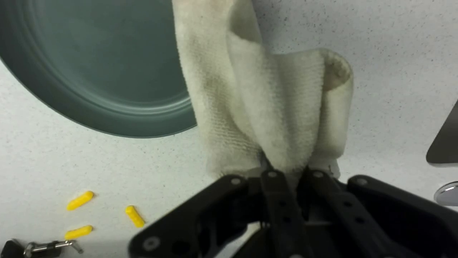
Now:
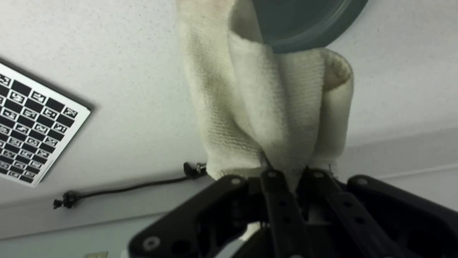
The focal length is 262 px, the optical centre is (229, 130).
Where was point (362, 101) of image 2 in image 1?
hidden
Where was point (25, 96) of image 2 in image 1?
out of view
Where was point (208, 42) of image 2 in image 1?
moved
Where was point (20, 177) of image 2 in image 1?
out of view
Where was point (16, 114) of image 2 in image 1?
out of view
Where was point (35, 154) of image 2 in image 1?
out of view
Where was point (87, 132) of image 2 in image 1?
out of view
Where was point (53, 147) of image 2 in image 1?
out of view
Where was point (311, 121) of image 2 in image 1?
moved
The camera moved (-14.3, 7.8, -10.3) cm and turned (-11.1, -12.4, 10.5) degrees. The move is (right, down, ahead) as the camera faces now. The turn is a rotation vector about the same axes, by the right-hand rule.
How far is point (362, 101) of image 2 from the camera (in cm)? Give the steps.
In image 1: hidden, so can't triangulate
Estimated depth: about 56.3 cm
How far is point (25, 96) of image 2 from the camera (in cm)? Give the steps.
In image 1: out of view, so can't triangulate
Estimated depth: about 54.8 cm
